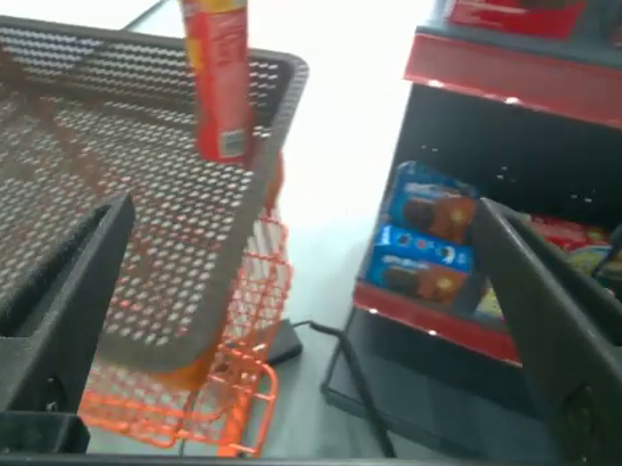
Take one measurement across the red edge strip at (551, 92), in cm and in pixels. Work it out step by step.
Actual size ~ 4.2 cm
Opposite edges: (547, 112), (558, 59)
Apparent size = sqrt((558 - 547)**2 + (112 - 59)**2) = 54 px
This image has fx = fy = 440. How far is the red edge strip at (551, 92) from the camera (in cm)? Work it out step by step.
Depth = focal length * actual size / apparent size = 440 * 4.2 / 54 = 34.2 cm
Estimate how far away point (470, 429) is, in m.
0.932
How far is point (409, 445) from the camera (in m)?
0.969
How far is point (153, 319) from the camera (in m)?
0.361
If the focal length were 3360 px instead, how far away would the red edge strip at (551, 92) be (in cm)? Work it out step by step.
Depth = focal length * actual size / apparent size = 3360 * 4.2 / 54 = 261.3 cm
